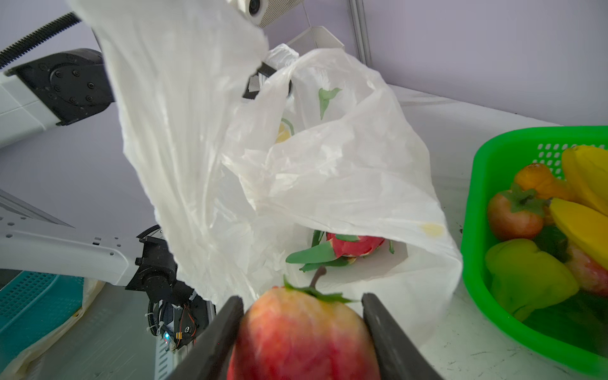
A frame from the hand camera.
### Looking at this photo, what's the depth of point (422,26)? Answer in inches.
20.2 inches

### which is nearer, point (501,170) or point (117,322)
point (501,170)

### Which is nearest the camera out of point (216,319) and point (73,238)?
point (216,319)

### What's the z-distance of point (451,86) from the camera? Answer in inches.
21.0 inches

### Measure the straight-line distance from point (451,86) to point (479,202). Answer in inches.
15.8 inches

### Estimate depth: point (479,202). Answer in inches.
10.4 inches

